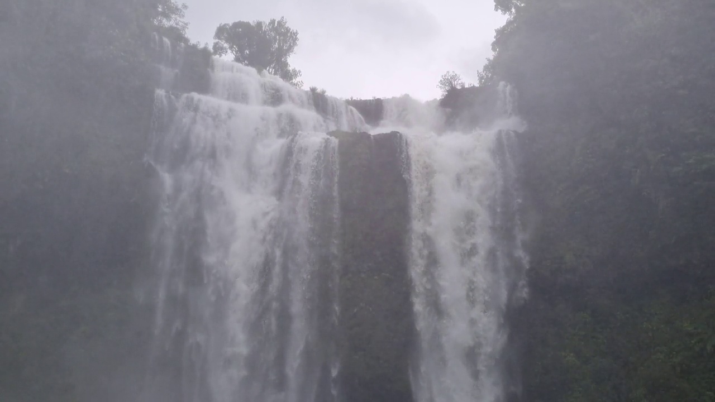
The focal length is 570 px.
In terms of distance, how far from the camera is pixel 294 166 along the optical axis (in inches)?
762

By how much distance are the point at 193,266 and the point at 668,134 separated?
15424mm

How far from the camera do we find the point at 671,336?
14.9 m

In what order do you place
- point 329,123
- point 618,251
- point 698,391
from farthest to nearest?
point 329,123
point 618,251
point 698,391

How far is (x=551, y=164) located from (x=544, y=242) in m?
2.79

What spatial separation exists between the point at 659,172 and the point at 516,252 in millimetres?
4767

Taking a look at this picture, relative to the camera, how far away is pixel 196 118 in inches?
795

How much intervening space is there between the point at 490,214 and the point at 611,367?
5.81 metres

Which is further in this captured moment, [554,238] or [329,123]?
[329,123]

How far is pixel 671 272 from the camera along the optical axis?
15953 millimetres

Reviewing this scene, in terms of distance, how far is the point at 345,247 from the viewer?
59.5ft

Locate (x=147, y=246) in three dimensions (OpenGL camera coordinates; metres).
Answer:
(-6.88, -1.49, -18.56)

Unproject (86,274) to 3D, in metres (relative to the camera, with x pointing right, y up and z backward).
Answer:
(-8.44, -2.29, -17.64)

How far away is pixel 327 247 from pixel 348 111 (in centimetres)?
885

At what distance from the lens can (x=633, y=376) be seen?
14898 mm

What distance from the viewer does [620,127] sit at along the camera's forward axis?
18172mm

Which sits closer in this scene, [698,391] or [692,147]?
[698,391]

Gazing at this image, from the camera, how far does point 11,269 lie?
16.9 meters

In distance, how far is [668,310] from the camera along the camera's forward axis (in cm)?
1544

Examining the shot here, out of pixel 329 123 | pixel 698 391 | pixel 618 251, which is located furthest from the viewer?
pixel 329 123

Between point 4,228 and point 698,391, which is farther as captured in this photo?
point 4,228

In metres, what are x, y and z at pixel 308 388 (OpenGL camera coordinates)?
(-1.47, -5.59, -16.91)

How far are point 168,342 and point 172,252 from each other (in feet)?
9.45
